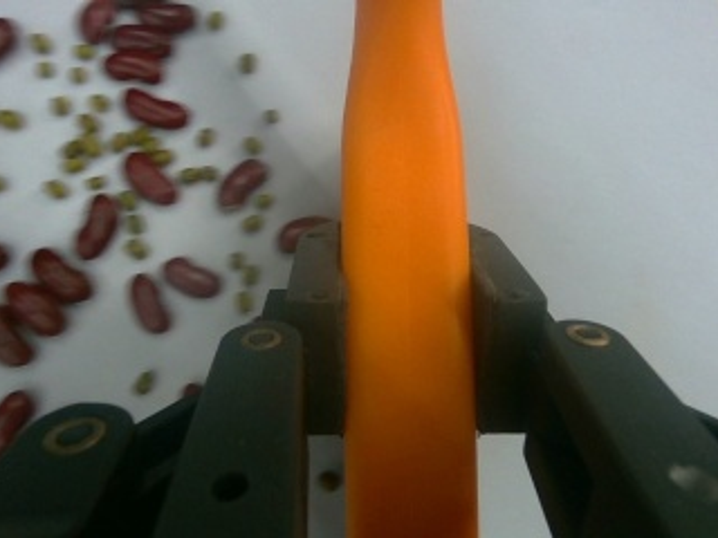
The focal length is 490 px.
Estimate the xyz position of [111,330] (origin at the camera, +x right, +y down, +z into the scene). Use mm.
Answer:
(-62, 16, 122)

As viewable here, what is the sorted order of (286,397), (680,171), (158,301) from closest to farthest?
(286,397) < (158,301) < (680,171)

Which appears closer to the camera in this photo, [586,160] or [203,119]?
[203,119]

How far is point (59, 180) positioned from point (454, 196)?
10.3 cm

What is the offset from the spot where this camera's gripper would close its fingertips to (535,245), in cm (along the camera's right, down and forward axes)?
(5.1, -1.4, 5.1)

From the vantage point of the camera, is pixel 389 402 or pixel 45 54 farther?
pixel 45 54

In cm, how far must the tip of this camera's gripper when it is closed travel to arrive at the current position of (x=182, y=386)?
6.0

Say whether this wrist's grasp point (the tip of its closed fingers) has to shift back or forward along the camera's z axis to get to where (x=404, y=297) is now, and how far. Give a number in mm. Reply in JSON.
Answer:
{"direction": "back", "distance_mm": 42}

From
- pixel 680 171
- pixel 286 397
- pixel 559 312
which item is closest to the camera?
pixel 286 397

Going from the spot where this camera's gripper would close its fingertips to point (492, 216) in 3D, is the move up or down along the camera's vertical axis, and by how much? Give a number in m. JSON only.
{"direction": "up", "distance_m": 0.024}

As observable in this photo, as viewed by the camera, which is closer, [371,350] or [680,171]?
[371,350]

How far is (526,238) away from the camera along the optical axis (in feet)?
0.535

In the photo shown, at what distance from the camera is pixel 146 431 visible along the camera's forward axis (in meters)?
0.064

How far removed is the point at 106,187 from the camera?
126 mm

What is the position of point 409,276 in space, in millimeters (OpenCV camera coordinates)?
(7, 1, 71)

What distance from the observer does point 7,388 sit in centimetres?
11.4

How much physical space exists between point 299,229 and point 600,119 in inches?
4.87

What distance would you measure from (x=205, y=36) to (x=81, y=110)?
0.132 ft

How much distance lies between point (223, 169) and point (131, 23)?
4.7cm

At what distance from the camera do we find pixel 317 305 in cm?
6.8

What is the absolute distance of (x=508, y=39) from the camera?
17.3cm

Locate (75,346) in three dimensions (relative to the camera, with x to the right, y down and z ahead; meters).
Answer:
(-0.069, 0.019, 0.119)

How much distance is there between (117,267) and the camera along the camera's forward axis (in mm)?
124

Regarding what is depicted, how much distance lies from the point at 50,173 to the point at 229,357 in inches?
3.61

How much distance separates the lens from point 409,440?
7.0cm

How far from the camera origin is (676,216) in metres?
0.186

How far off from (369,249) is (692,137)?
0.618ft
